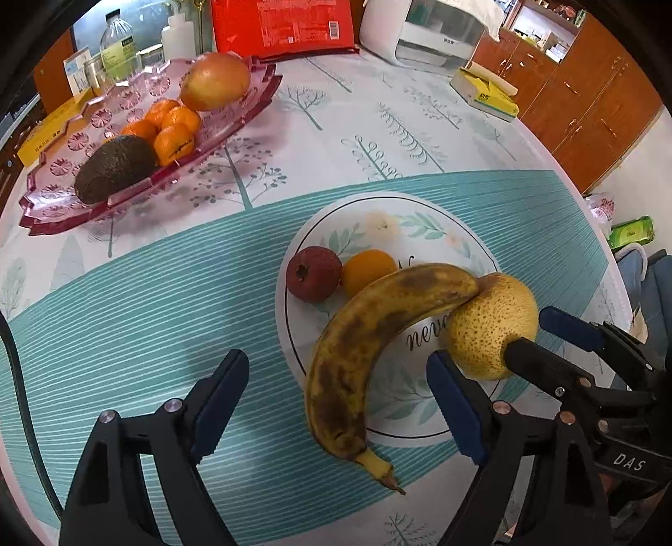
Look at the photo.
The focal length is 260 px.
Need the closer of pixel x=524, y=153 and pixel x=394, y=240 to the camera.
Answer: Pixel x=394, y=240
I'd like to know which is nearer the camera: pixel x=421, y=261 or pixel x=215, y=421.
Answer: Pixel x=215, y=421
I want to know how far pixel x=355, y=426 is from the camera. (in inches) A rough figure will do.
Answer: 5 inches
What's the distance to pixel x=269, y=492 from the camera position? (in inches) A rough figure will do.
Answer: 5 inches
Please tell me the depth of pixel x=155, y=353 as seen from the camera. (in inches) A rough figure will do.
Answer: 5 inches
